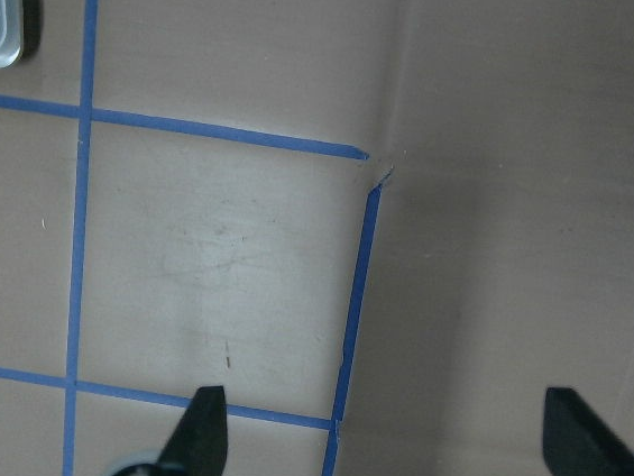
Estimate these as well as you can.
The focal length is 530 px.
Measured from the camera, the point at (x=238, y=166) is 17 inches away.
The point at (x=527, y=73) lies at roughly 15 inches from the camera.
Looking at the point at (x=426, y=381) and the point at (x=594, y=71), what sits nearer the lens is the point at (x=594, y=71).
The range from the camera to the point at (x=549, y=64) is 15 inches.
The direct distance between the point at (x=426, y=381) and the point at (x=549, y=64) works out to 11 inches.
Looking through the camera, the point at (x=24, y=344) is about 19 inches away.
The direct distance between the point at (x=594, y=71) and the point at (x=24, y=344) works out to 21 inches.
